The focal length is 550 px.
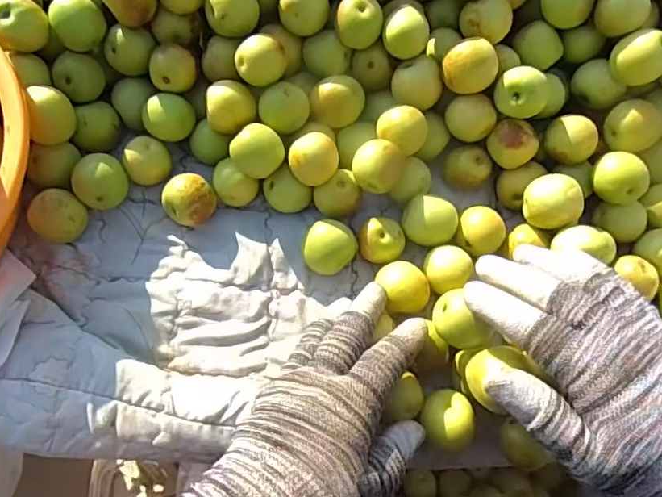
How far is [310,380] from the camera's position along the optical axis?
0.303 metres

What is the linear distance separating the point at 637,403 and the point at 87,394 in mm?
312

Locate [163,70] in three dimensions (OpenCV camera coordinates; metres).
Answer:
(-0.119, -0.126, 0.388)

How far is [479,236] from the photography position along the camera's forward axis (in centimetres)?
38.6

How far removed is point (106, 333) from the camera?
370mm

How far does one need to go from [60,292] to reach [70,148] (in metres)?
0.106

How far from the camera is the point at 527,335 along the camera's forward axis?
0.292 metres

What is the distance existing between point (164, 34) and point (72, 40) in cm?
6.3

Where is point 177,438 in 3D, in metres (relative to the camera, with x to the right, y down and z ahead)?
(-0.096, 0.120, 0.344)

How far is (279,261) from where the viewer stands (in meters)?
0.402

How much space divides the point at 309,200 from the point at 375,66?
10.9 cm

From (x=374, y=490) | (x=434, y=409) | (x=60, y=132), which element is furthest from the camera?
(x=60, y=132)

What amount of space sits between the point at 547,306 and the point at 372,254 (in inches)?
4.98

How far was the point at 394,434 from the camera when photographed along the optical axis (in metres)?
0.313

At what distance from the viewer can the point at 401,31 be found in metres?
0.373

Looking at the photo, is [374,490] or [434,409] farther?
[434,409]

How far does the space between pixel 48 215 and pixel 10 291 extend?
56 millimetres

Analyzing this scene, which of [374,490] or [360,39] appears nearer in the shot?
[374,490]

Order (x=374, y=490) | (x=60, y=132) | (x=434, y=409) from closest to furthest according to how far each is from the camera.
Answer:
(x=374, y=490) → (x=434, y=409) → (x=60, y=132)

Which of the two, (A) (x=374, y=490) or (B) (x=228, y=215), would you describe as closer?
(A) (x=374, y=490)

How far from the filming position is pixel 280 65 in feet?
1.253

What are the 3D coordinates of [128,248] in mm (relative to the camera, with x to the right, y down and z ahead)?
(-149, 0, 403)

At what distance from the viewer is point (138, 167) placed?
0.396 meters
